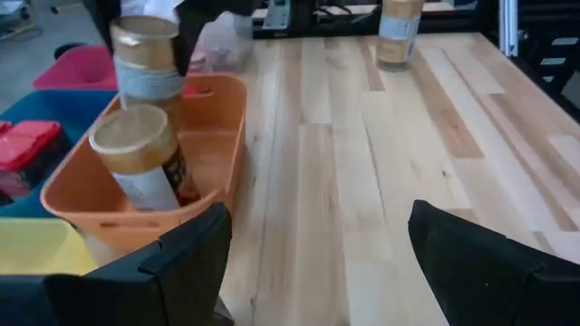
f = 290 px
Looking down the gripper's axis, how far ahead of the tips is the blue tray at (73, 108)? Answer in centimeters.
roughly 29 cm
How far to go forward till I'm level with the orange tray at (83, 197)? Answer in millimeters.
roughly 141 mm
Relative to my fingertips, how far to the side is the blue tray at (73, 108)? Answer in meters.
left: 0.30 m
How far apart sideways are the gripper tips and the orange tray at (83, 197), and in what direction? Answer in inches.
left: 8 in
